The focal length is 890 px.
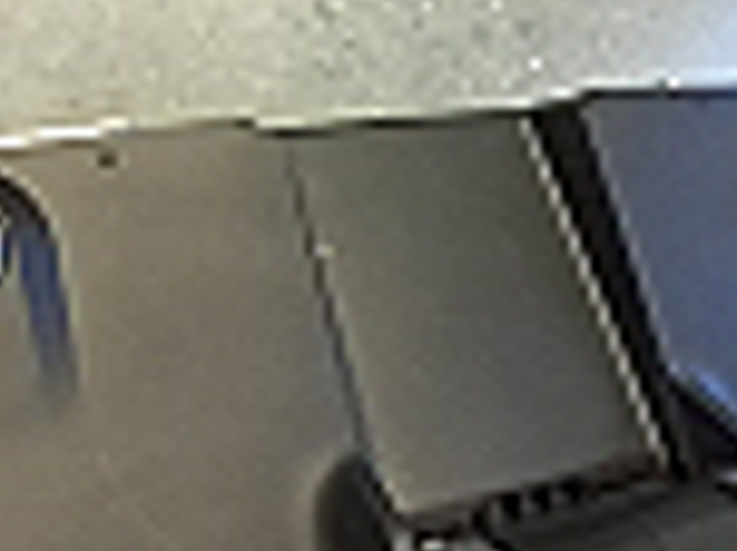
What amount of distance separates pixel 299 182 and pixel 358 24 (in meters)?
0.368

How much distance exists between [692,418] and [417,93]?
0.459m

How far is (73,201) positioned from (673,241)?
1.136 ft

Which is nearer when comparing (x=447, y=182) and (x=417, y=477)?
(x=417, y=477)

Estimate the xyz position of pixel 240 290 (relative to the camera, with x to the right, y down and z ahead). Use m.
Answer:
(-0.064, 0.008, 0.460)

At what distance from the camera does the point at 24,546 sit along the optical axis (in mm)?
405

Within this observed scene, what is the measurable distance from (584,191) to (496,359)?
0.127m

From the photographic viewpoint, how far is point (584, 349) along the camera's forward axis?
0.534 m

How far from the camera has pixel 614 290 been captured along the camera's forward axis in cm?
54.3

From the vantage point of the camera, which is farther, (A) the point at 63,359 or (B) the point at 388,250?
(B) the point at 388,250

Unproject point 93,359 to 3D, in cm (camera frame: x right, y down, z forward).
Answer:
(-13.0, 4.0, 43.4)

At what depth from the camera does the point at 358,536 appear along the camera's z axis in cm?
41.6

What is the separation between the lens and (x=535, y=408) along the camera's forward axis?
51.0cm

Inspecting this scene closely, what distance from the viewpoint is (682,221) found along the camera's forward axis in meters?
0.553

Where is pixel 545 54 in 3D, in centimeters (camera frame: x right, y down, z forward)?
(18.1, -22.4, 91.0)

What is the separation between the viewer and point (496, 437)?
496 millimetres

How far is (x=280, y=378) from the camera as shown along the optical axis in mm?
449

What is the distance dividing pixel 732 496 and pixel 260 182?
0.288m

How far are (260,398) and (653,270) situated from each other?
0.829 feet

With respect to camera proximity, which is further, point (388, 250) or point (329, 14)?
point (329, 14)

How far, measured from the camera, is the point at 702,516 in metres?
0.400

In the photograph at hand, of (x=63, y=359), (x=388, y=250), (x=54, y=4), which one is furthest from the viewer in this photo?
(x=54, y=4)

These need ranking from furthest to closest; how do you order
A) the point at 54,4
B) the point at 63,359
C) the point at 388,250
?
the point at 54,4 → the point at 388,250 → the point at 63,359
